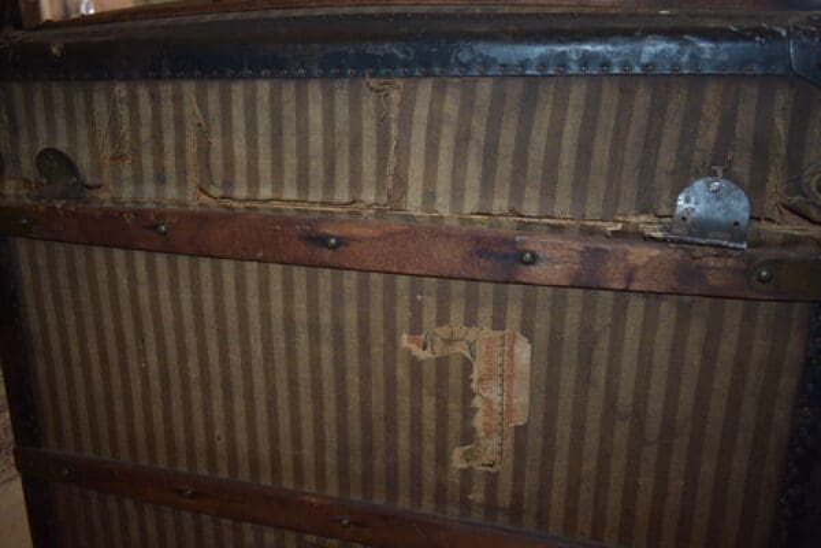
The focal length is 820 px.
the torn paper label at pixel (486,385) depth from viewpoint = 691 mm
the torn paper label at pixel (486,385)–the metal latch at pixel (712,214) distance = 226 mm
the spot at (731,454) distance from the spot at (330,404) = 340 mm
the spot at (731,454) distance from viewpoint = 664 mm
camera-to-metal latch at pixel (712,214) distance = 615 mm
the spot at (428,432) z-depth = 717 mm
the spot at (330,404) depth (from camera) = 735 mm
